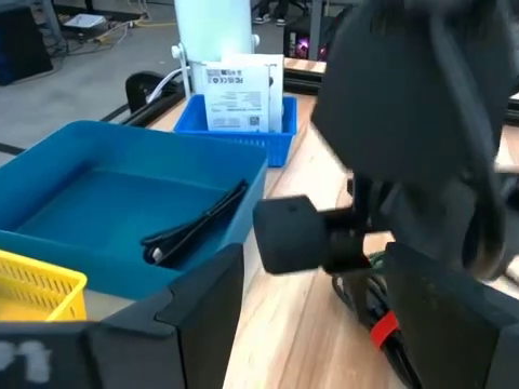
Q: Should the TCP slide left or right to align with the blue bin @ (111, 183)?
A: left
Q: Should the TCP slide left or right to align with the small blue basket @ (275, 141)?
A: left
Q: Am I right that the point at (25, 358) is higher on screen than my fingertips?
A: no
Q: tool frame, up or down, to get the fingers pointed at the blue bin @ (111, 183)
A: down
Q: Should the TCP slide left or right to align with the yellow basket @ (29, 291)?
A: left
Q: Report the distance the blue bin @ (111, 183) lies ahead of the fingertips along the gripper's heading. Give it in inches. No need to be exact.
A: 12 in
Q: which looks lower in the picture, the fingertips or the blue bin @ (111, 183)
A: the fingertips
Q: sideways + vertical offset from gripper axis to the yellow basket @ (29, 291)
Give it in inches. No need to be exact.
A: left by 9 in / down by 4 in
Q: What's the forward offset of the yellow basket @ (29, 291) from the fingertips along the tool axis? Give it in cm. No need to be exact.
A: 14 cm
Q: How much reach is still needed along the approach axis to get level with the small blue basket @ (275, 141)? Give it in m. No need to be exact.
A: 0.34 m
